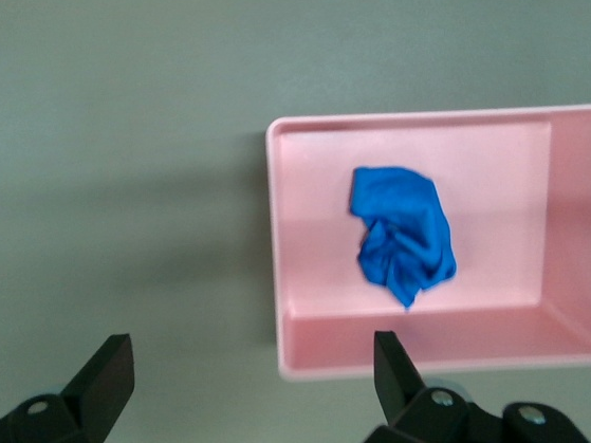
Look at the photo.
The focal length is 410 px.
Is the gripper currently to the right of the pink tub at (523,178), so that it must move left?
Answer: nope
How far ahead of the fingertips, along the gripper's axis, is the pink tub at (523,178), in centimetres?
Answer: Estimated 27.8 centimetres.
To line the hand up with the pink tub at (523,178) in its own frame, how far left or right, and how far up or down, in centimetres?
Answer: Move 27.6 centimetres to the right and 4.1 centimetres up.
